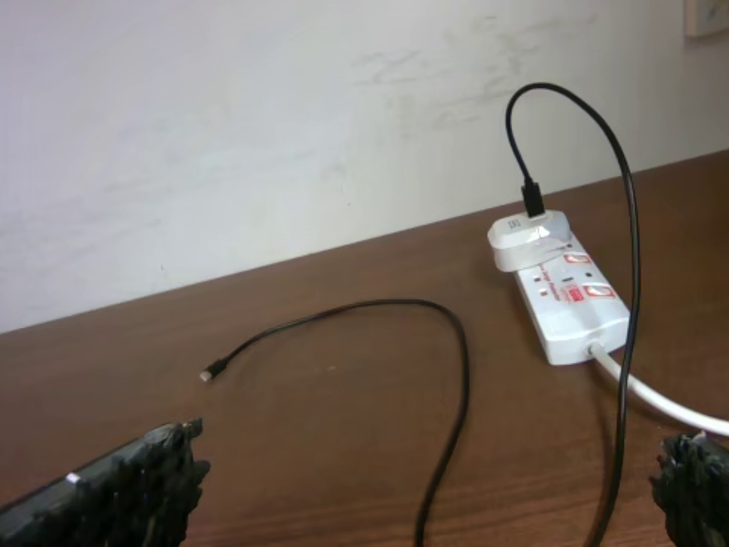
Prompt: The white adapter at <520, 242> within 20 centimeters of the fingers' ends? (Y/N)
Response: N

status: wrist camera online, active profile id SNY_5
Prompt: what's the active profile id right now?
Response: the active profile id is SNY_5.

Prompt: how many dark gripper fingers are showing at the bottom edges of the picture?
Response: there are two gripper fingers showing.

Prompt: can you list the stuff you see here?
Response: i can see a white power strip with a charger plugged in, a black cable, a white cord, a brown wooden surface, a pale wall and two dark gripper fingers.

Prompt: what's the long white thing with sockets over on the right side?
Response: it's a power strip.

